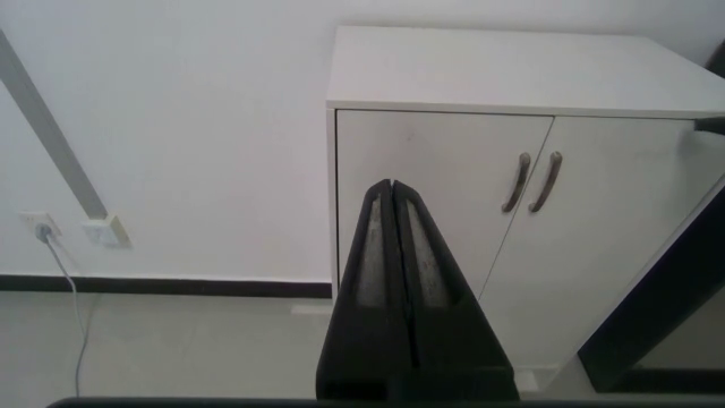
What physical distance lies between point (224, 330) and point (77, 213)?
42.1 centimetres

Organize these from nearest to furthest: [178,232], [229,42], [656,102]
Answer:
[656,102], [229,42], [178,232]

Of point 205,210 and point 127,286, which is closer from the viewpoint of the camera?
point 205,210

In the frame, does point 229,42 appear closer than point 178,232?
Yes

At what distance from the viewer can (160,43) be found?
0.573m

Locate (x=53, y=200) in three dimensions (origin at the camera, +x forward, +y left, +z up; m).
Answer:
(0.782, 0.648, 0.019)

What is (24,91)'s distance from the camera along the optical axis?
0.613 metres

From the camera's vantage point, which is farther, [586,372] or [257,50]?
[586,372]

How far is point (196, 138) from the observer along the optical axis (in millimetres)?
683

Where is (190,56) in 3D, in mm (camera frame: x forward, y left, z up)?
(585, 268, 241)

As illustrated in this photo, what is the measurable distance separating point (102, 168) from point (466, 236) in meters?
0.695

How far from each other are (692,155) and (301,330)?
827 mm

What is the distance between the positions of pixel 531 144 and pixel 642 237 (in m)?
0.245

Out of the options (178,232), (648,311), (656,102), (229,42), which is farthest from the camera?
(178,232)

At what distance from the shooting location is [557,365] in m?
0.759

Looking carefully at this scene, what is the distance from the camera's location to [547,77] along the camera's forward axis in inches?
16.64

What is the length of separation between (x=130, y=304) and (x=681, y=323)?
1202 millimetres

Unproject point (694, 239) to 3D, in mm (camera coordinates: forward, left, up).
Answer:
(603, -545, -50)

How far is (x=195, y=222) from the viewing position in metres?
0.826

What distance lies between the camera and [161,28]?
1.836ft

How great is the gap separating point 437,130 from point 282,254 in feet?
1.998

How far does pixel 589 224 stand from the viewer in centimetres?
48.3

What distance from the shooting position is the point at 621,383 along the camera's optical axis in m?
0.810
